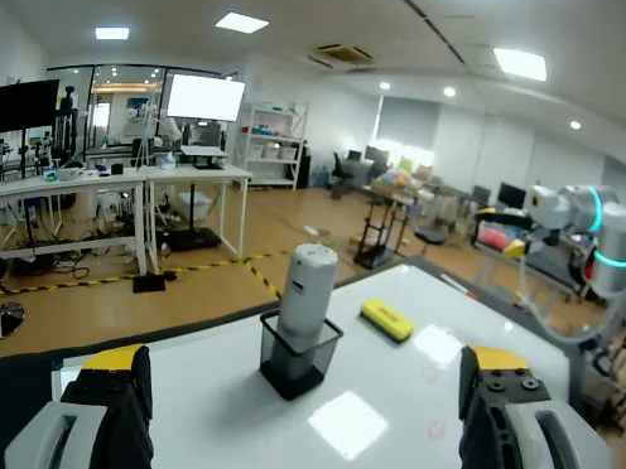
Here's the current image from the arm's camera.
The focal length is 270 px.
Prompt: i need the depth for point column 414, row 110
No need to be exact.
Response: From the lens, point column 414, row 110 is about 4.7 m away.

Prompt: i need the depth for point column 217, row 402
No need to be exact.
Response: From the lens, point column 217, row 402 is about 0.3 m away.

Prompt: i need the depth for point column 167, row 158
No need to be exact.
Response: From the lens, point column 167, row 158 is about 1.7 m away.

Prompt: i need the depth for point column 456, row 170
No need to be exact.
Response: From the lens, point column 456, row 170 is about 4.4 m away.

